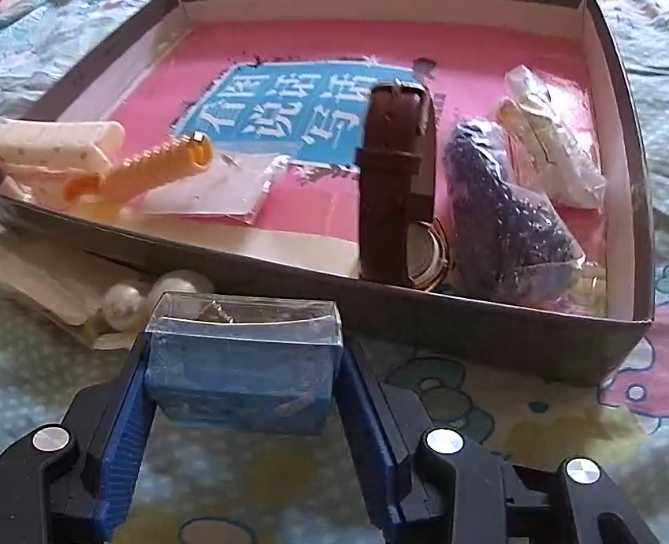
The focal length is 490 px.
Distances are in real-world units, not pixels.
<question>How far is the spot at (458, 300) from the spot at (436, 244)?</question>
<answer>about 1.9 inches</answer>
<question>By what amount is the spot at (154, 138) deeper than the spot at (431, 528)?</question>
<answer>about 6.8 inches</answer>
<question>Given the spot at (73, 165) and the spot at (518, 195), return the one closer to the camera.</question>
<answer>the spot at (518, 195)</answer>
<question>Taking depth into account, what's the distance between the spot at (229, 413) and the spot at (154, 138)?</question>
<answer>about 7.5 inches</answer>
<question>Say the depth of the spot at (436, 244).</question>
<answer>about 6.7 inches</answer>
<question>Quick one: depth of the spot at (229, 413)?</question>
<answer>about 4.1 inches</answer>
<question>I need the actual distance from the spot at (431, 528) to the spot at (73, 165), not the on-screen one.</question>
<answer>about 8.5 inches</answer>
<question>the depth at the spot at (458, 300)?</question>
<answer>about 4.9 inches</answer>
